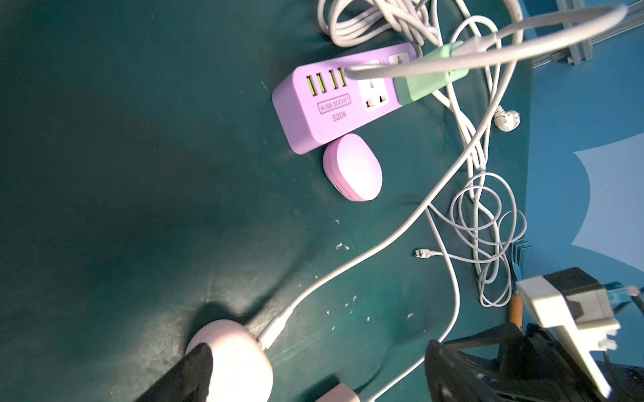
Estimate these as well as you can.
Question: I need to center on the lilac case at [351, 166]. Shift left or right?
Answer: Measured against the claw, the lilac case at [351, 166] lies right.

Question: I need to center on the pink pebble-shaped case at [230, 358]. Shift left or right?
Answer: Measured against the claw, the pink pebble-shaped case at [230, 358] lies left.

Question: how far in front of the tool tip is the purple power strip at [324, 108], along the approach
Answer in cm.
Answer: The purple power strip at [324, 108] lies ahead of the gripper tips, along the gripper axis, by 11.1 centimetres.

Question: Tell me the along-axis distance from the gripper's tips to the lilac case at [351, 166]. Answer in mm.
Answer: The remaining forward travel before the fingers are even with the lilac case at [351, 166] is 119 millimetres.

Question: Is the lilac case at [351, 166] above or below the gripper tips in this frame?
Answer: In the frame, the lilac case at [351, 166] is above the gripper tips.

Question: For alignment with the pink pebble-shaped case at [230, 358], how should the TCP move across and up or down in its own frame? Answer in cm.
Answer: In the tool frame, pointing the fingers straight at the pink pebble-shaped case at [230, 358] calls for a shift of 5.0 centimetres to the left and 3.7 centimetres down.

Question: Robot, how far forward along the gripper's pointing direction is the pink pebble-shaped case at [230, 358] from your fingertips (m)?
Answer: The remaining forward travel before the fingers are even with the pink pebble-shaped case at [230, 358] is 0.019 metres.

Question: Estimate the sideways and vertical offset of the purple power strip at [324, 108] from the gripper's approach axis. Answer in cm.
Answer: Aligning the claw with the purple power strip at [324, 108] in the end effector's frame takes 0.5 centimetres to the right and 8.1 centimetres up.

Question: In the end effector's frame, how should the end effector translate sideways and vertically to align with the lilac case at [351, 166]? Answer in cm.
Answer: In the gripper's own frame, pointing the fingers straight at the lilac case at [351, 166] calls for a shift of 2.8 centimetres to the right and 4.0 centimetres up.

